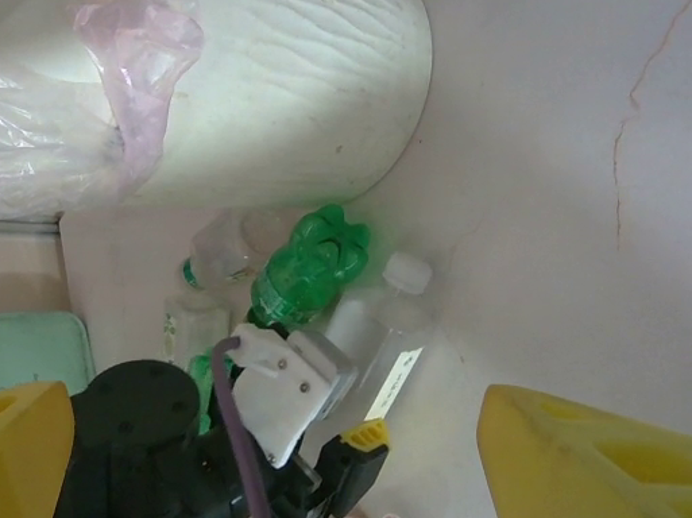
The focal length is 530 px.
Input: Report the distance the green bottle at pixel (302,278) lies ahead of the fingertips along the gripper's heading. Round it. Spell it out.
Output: Twenty-eight centimetres
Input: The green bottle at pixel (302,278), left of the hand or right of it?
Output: Right
